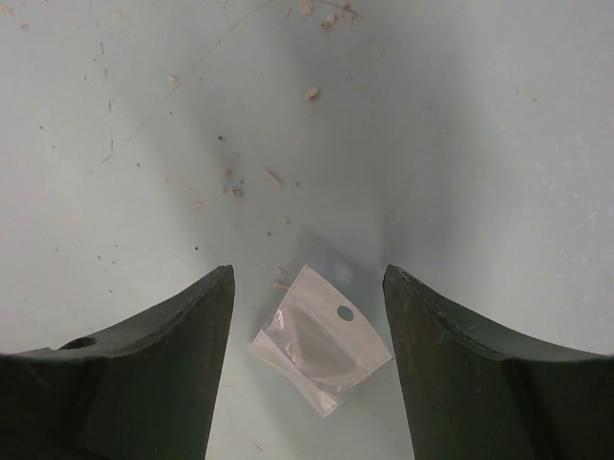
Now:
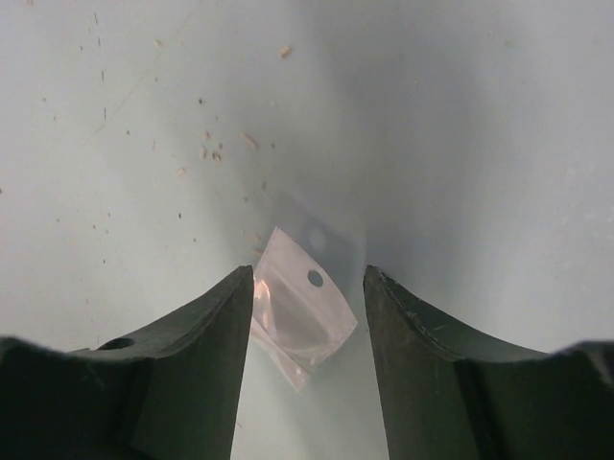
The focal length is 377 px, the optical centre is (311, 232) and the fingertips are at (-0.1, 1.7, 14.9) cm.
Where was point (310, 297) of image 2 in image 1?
[339, 330]
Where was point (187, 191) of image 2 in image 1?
[204, 224]
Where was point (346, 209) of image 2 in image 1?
[374, 246]
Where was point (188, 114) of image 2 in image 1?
[206, 149]
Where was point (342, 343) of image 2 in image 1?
[371, 372]
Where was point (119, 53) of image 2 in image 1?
[128, 84]
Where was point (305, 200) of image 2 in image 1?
[331, 236]
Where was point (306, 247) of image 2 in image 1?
[333, 282]
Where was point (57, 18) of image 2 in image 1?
[57, 46]
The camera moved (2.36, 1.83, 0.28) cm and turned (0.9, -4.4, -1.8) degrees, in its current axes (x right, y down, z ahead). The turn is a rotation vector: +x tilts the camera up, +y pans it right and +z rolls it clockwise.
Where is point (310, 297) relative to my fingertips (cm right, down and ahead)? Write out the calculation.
In image 1: (339, 330)
Lens distortion: small
With the camera's turn undone = (339, 330) rotated by (-0.9, 4.4, 1.8) degrees = (365, 339)
Shift in x = 365 - 310 = 55 px
Pixels from centre = 365 - 311 = 54 px
Depth = (focal length * move right - pixels from centre * move ahead) / shift = (377 * 2.36 - 54 * 0.28) / 55 = (889.72 - 15.12) / 55 = 874.6 / 55 = 15.9 cm
Right of the camera = (x - centre x) * depth / focal length = (310 - 311) * 15.9 / 377 = 0.0 cm
Down from the camera = (y - centre y) * depth / focal length = (297 - 232) * 15.9 / 377 = 2.7 cm
Offset = (right, down, depth) - fingertips = (0.0, 2.7, 15.9) - (-0.1, 1.7, 14.9) = (0.1, 1.0, 1.0) cm
Is that point where the fingertips would close? maybe
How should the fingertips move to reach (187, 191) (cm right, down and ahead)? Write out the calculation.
In image 1: (204, 224)
Lens distortion: small
With the camera's turn undone = (204, 224) rotated by (-0.9, 4.4, 1.8) degrees = (235, 227)
Shift in x = 235 - 187 = 48 px
Pixels from centre = 235 - 311 = -76 px
Depth = (focal length * move right - pixels from centre * move ahead) / shift = (377 * 2.36 - (-76) * 0.28) / 48 = (889.72 - (-21.28)) / 48 = 911 / 48 = 19.0 cm
Right of the camera = (x - centre x) * depth / focal length = (187 - 311) * 19.0 / 377 = -6.2 cm
Down from the camera = (y - centre y) * depth / focal length = (191 - 232) * 19.0 / 377 = -2.1 cm
Offset = (right, down, depth) - fingertips = (-6.2, -2.1, 19.0) - (-0.1, 1.7, 14.9) = (-6.1, -3.8, 4.1) cm
Is that point where the fingertips would close? no
